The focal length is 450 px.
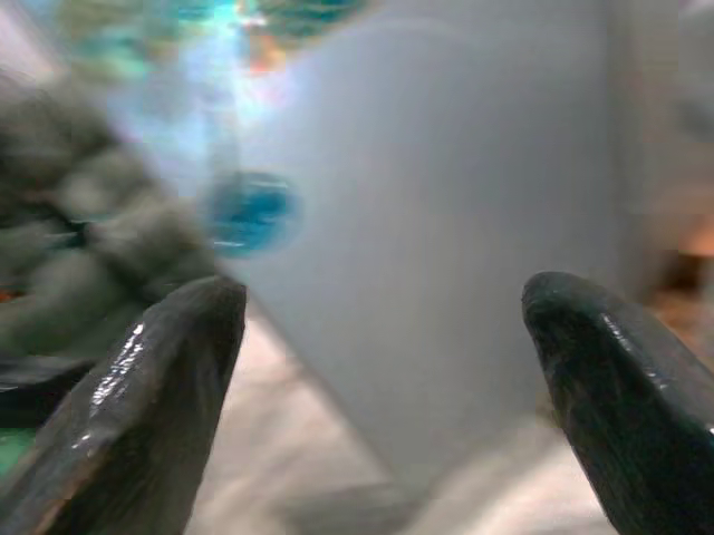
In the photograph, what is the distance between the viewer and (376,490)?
0.906 meters

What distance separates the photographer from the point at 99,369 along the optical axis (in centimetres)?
6.4

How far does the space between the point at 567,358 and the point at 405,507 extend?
905 mm

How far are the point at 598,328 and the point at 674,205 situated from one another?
97.1 centimetres

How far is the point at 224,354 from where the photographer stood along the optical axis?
0.290 ft

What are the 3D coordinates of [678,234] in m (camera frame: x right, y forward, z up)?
(0.643, 0.879, 0.058)

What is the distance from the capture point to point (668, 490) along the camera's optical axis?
0.198ft

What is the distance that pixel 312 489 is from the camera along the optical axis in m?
0.972

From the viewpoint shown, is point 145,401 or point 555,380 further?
point 555,380

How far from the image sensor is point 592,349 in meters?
0.073

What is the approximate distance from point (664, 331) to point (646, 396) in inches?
0.53

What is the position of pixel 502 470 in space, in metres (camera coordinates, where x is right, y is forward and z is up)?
(0.280, 0.843, -0.392)

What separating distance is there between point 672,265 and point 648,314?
3.318 feet

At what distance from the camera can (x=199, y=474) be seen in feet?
0.253

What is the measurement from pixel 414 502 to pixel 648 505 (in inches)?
35.79

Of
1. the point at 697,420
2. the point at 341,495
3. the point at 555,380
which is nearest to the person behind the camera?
the point at 697,420

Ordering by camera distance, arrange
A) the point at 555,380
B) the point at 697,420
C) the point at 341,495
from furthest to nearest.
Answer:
the point at 341,495, the point at 555,380, the point at 697,420

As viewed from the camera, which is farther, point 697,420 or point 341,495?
point 341,495

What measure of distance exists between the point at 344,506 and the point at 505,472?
330 millimetres

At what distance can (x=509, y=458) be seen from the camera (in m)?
0.855

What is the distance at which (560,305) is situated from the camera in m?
0.083

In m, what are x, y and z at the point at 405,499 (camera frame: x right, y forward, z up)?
(0.100, 0.872, -0.462)
